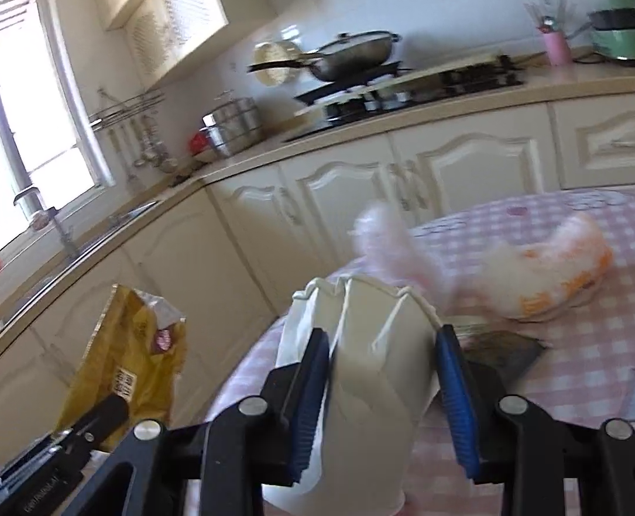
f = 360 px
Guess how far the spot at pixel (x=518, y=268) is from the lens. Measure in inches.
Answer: Roughly 9.7in
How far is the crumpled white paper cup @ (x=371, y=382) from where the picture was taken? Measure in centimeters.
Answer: Roughly 10.3cm
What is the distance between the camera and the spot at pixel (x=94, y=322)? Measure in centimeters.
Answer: Roughly 99.7cm
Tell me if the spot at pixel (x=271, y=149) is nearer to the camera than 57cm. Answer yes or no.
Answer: No
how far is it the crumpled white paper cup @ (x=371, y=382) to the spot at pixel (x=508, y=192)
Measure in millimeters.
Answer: Roughly 841mm
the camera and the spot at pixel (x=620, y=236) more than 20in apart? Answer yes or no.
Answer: No
